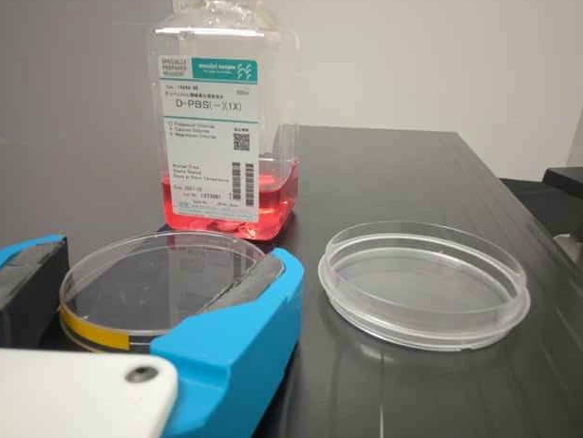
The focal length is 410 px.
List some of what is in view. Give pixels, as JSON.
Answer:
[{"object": "clear petri dish", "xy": [423, 283]}, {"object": "clear lid", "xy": [160, 283]}]

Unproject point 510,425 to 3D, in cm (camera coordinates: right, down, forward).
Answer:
(7.1, 6.7, 13.4)

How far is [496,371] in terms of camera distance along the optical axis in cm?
15.7

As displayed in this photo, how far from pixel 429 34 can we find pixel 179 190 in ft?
2.89

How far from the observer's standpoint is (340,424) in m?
0.13

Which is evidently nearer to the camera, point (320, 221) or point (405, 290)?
point (405, 290)

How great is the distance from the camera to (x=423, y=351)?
16.7 centimetres

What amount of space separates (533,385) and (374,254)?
0.11 m

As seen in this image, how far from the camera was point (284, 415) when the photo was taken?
13.7 cm

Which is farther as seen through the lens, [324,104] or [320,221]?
[324,104]

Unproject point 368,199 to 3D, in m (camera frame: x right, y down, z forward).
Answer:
(0.063, -0.015, 0.336)

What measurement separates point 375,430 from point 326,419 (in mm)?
16

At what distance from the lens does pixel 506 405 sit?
14.2 cm

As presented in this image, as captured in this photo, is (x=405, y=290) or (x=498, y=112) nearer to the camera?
(x=405, y=290)

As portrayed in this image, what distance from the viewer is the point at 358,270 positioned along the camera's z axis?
0.23 meters

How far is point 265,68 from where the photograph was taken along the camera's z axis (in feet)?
0.72

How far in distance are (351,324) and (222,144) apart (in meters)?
0.12

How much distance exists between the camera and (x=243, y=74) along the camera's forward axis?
8.68 inches
